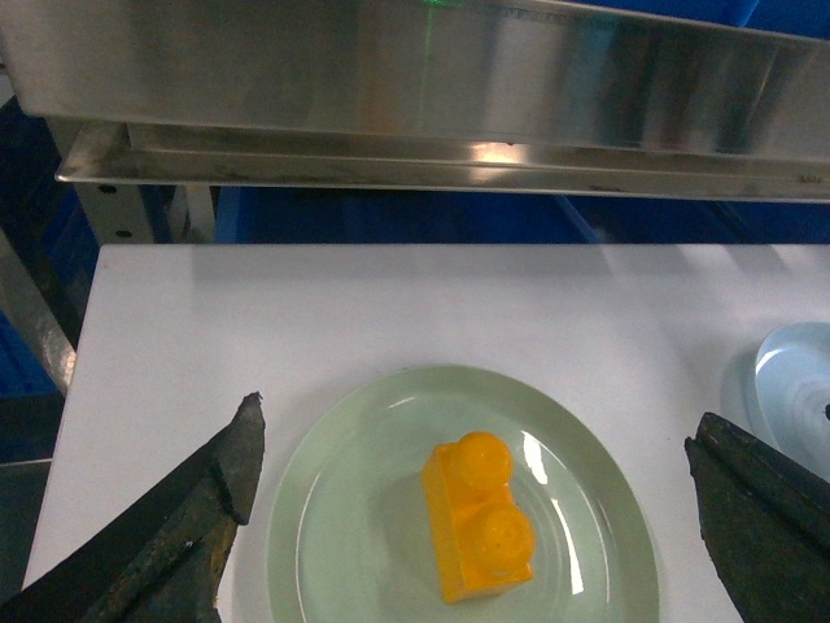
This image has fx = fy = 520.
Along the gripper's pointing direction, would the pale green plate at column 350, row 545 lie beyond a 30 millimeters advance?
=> yes
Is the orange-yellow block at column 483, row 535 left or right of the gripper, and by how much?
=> right: 13 millimeters
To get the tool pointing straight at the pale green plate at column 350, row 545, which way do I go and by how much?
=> left: 43 millimeters, down: 139 millimeters
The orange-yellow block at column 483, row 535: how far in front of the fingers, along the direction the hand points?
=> 58 millimeters
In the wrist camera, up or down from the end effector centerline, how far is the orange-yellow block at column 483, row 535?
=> down: 103 millimeters
